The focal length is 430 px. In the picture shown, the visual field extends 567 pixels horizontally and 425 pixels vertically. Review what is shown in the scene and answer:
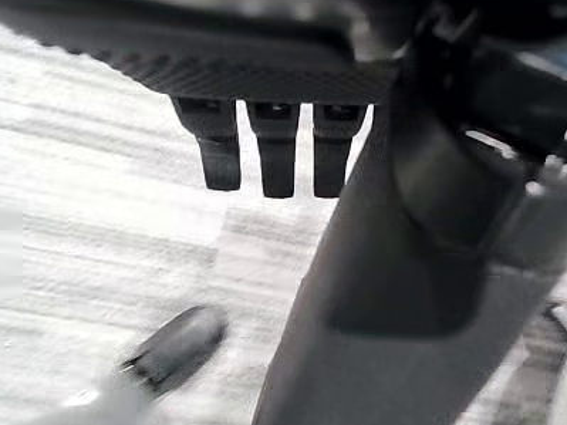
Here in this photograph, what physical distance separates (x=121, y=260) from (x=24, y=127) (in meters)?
0.207

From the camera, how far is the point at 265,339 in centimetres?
56.8

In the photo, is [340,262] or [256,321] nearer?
[340,262]

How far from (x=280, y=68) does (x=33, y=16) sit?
3.2 centimetres

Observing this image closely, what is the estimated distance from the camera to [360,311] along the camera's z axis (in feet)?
0.253

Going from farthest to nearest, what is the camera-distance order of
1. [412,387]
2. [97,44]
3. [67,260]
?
[67,260]
[412,387]
[97,44]

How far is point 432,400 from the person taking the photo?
83 mm

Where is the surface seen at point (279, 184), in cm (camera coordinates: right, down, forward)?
(-0.1, -1.0, 15.7)

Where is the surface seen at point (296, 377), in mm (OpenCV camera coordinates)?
(3, 37, 94)

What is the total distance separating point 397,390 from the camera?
0.279 feet

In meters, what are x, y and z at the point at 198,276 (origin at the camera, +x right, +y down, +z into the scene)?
(-0.111, 0.085, 0.570)

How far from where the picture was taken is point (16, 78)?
0.594 meters

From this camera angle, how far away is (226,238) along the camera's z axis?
0.585 m

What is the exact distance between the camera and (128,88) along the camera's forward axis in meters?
0.610

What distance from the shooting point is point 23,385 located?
518 mm

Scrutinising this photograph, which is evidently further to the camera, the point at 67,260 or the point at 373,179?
the point at 67,260

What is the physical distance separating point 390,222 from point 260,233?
0.529 m

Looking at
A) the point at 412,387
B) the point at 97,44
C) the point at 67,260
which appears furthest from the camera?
the point at 67,260

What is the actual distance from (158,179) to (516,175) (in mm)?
570

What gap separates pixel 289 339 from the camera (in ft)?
0.319

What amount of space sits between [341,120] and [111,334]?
0.515 metres

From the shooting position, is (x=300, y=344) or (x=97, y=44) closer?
(x=97, y=44)

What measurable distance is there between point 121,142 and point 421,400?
576 millimetres
